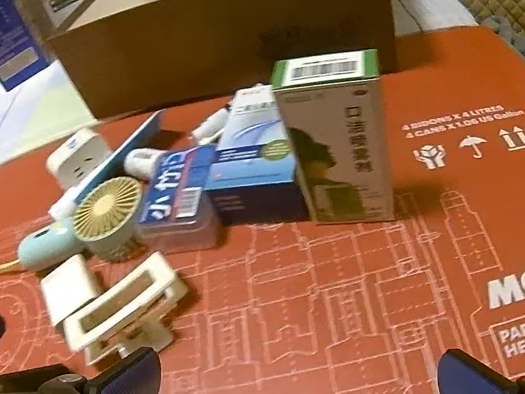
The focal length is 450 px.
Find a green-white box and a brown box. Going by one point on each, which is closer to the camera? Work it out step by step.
Green-white box: at (328, 100), depth ≈ 22.3 cm
Brown box: at (198, 18), depth ≈ 35.8 cm
Depths: 22.3 < 35.8
Closer: green-white box
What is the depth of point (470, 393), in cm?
10.9
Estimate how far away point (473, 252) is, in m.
0.27
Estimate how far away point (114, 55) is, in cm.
39.1
